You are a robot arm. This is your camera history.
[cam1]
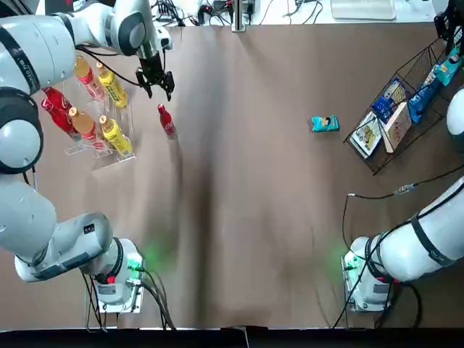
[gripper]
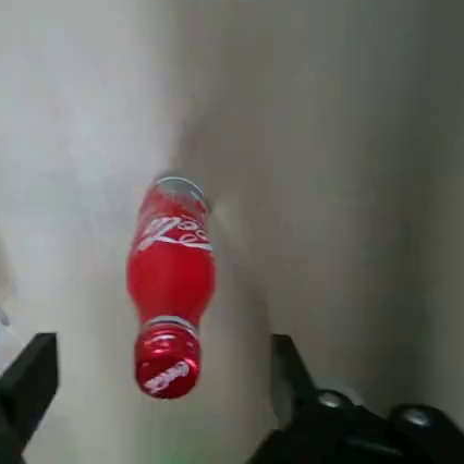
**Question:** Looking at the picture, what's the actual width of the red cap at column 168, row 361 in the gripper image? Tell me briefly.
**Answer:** About 27 millimeters across.

